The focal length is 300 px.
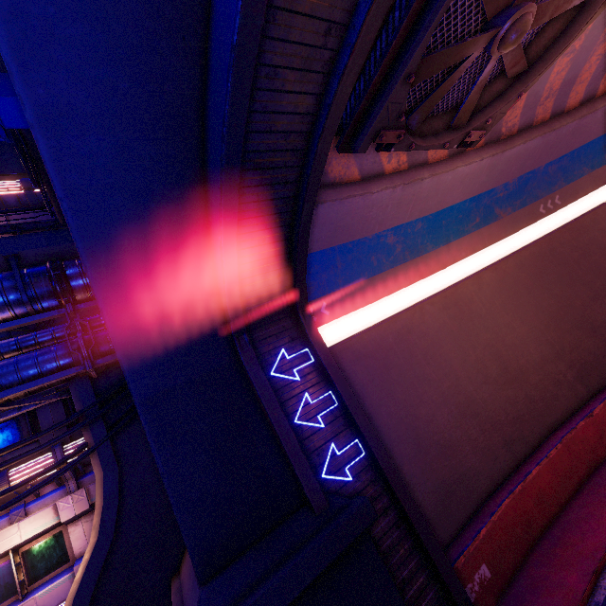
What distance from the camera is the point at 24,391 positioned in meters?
9.05

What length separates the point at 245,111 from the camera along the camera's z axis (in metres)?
4.99

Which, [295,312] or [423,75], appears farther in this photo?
[295,312]

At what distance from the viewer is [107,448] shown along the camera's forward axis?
9.74 meters

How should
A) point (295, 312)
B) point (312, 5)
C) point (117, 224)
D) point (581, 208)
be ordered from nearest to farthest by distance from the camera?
point (312, 5) → point (117, 224) → point (295, 312) → point (581, 208)

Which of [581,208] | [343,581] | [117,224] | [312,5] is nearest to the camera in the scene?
[312,5]

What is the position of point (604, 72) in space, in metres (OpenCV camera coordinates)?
(11.83, -9.04, 11.88)

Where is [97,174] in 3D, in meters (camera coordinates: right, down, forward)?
(-3.53, -2.20, 5.19)

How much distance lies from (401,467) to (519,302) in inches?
353

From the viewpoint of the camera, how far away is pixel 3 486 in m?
10.4

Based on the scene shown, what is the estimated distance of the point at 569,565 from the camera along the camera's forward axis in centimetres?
755

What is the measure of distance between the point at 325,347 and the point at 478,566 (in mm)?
6882

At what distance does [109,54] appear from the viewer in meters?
4.18

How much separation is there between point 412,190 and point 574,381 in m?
9.96

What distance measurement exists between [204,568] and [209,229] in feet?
23.1

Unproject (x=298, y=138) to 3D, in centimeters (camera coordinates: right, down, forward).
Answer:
(-9, -344, 635)

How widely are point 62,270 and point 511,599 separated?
53.1 ft

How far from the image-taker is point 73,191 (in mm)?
5152

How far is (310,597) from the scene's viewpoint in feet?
19.9

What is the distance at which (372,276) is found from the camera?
11094 millimetres

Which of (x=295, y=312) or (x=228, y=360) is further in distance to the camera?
(x=295, y=312)

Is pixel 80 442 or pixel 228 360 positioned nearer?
pixel 228 360

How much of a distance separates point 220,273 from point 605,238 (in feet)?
59.3
